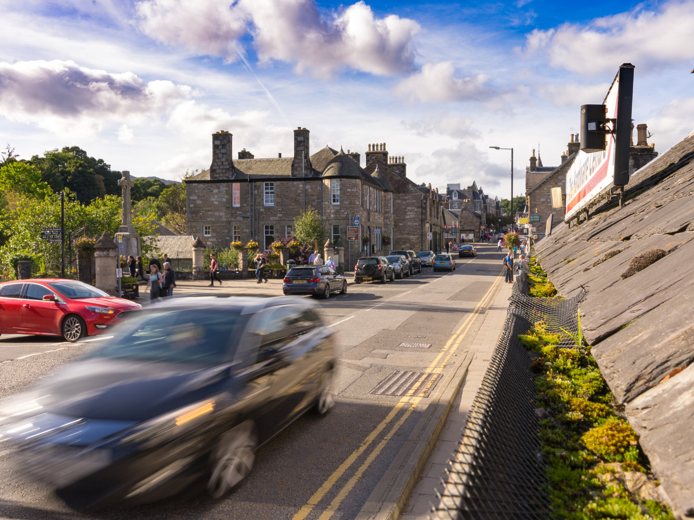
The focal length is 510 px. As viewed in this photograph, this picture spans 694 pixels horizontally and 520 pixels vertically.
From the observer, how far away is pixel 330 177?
140 feet

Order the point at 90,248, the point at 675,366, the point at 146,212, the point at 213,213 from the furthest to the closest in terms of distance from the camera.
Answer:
the point at 146,212
the point at 213,213
the point at 90,248
the point at 675,366

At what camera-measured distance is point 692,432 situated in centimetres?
117

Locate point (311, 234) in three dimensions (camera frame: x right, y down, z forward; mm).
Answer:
(-2667, -1927, 39649)

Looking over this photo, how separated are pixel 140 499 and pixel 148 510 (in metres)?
0.44

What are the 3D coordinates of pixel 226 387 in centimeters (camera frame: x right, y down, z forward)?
(-115, 122, 501)

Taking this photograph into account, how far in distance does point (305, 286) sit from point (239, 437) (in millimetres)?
17865

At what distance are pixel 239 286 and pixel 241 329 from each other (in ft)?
80.5

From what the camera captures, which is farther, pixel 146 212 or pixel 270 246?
pixel 146 212

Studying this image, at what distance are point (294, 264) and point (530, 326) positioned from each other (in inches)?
1128

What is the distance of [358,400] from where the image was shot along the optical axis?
7.92 metres

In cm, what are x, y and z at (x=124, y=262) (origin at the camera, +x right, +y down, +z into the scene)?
(-1206, 16, 2897)

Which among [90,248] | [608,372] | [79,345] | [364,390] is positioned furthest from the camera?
[90,248]

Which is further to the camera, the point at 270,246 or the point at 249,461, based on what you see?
the point at 270,246

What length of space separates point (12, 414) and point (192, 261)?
39043 mm

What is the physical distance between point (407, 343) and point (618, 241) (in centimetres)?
823

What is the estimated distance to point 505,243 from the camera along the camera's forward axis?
65923mm

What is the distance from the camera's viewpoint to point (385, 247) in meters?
52.8

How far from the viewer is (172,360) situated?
5344 millimetres

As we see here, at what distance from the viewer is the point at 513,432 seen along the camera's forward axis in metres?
3.49

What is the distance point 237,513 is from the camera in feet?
15.0

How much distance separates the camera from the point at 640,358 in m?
1.72
